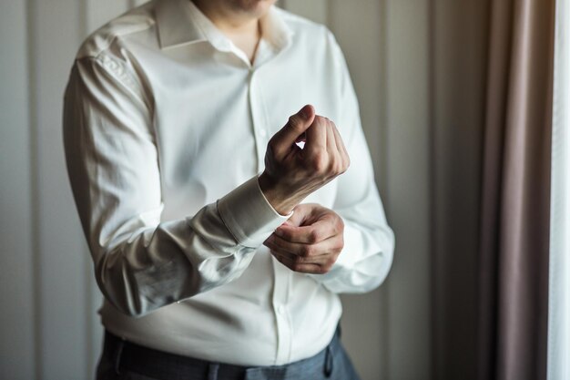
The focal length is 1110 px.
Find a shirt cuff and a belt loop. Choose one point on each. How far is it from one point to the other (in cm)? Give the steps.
Shirt cuff: pixel (249, 214), depth ≈ 150.4 cm
Belt loop: pixel (118, 355), depth ≈ 178.5 cm
Offset across the image ≈ 32.1 cm
Depth offset = 178.5 - 150.4 = 28.1 cm
Distance = sqrt(offset across the image^2 + depth offset^2) = sqrt(32.1^2 + 28.1^2) = 42.7 cm
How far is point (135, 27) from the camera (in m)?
1.801
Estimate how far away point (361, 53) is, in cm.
233.5
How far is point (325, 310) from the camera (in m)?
1.891
